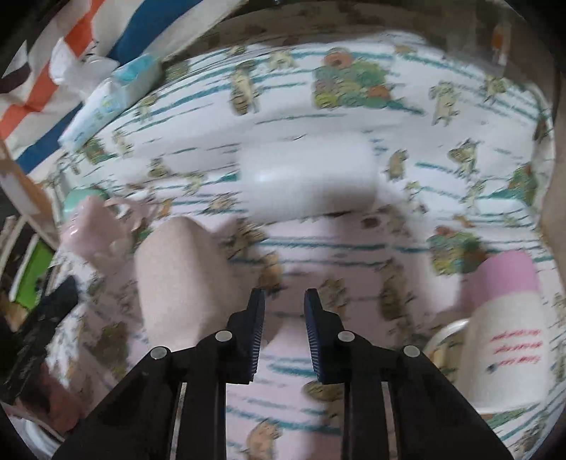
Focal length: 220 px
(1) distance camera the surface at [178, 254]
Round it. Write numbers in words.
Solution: thirteen centimetres
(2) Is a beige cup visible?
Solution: yes
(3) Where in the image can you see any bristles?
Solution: no bristles visible
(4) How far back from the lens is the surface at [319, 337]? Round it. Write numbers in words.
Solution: eight centimetres
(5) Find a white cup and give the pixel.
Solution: [308, 180]
